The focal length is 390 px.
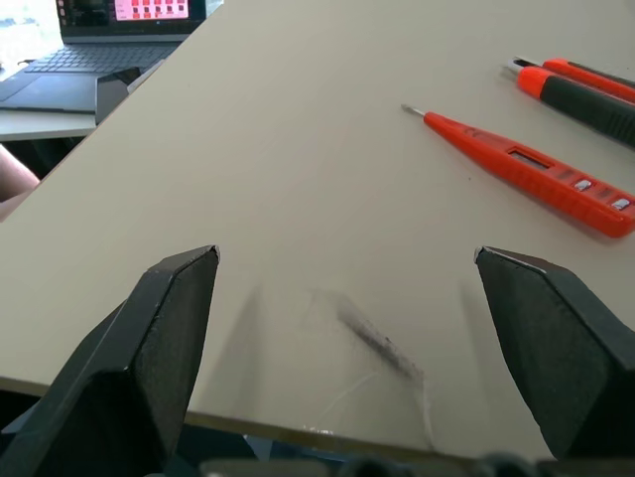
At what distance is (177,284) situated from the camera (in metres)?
0.07

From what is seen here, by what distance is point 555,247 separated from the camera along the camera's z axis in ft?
0.45

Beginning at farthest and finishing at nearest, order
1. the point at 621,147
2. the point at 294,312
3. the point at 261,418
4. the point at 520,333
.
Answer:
the point at 621,147
the point at 294,312
the point at 261,418
the point at 520,333

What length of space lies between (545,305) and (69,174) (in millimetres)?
209

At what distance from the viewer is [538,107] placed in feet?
0.65

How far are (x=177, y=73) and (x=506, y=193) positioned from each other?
222mm

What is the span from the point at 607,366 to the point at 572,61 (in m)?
0.24

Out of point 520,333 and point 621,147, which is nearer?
point 520,333

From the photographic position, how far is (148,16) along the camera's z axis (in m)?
0.74

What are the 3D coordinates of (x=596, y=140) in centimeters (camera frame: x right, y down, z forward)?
(12.7, -4.5, 17.7)

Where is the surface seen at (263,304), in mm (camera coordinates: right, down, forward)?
(-18, 22, 130)

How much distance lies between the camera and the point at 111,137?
0.702ft

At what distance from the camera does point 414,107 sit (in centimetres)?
20.6

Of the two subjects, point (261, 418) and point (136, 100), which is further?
point (136, 100)

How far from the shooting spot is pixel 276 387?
0.365ft

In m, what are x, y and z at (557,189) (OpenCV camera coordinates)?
(0.090, -0.019, 0.146)

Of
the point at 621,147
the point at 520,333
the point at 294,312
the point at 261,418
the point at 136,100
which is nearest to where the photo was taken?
the point at 520,333

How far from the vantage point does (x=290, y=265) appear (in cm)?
14.1

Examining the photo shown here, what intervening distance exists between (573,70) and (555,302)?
0.617 ft

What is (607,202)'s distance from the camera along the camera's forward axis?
0.14m

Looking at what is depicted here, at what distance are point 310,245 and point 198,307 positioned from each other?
64 millimetres

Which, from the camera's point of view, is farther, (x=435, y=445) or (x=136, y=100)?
(x=136, y=100)

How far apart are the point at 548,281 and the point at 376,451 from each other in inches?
2.38
